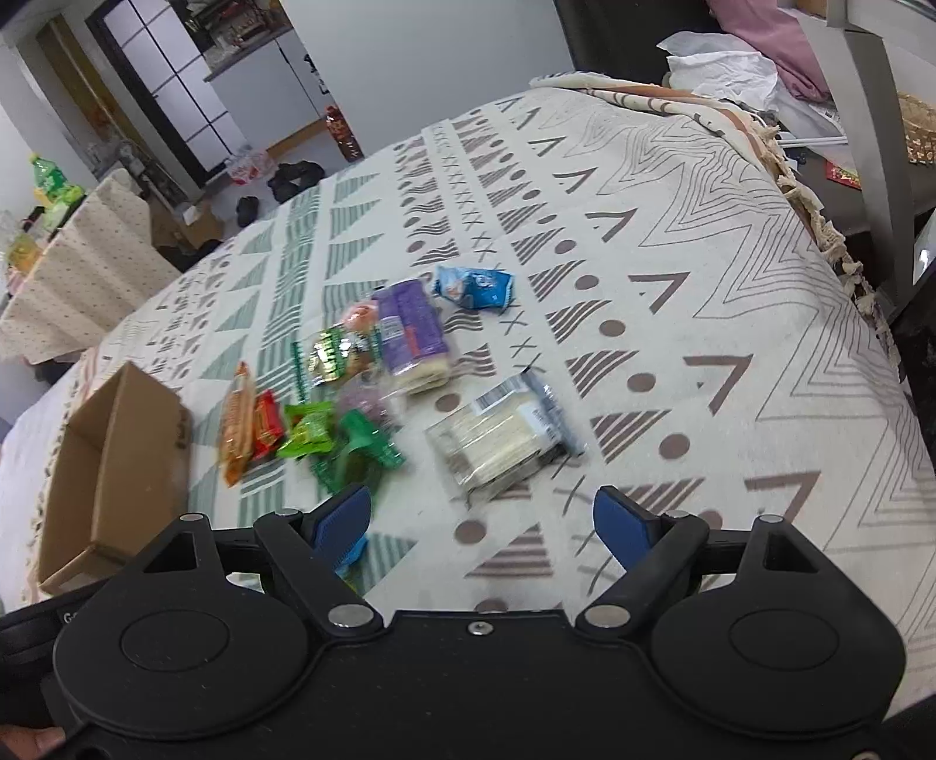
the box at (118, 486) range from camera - 237 millimetres.
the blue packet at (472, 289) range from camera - 314 millimetres.
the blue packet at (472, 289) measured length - 57 millimetres.
